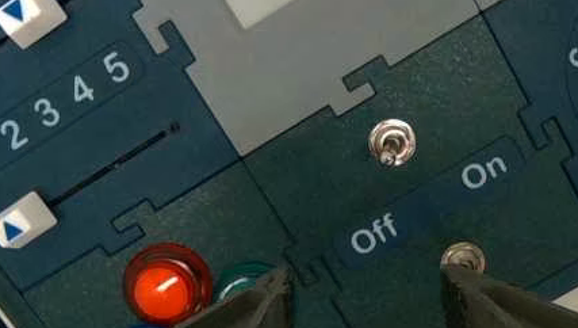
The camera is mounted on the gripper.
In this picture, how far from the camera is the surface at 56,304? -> 23.1 cm
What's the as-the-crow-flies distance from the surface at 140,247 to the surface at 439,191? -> 11.5 cm
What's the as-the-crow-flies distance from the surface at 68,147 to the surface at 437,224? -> 14.0 cm
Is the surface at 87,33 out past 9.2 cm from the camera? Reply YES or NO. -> YES
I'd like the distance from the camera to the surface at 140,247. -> 22.6 cm
